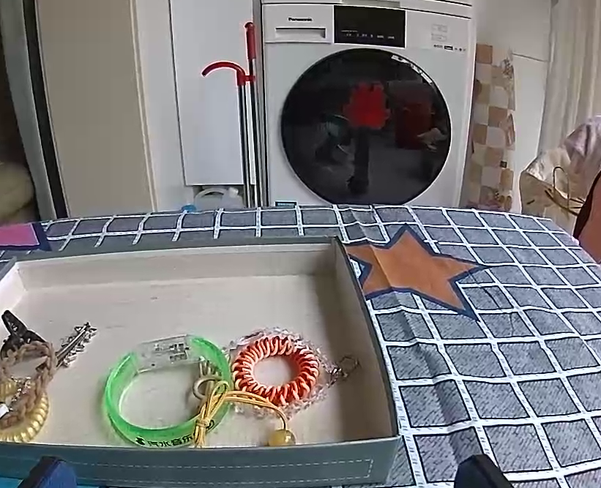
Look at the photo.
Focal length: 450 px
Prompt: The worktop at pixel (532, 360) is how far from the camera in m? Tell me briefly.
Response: Roughly 0.288 m.

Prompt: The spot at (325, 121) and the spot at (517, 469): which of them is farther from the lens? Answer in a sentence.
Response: That would be the spot at (325, 121).

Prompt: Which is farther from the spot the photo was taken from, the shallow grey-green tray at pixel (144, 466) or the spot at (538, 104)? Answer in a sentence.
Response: The spot at (538, 104) is the more distant one.

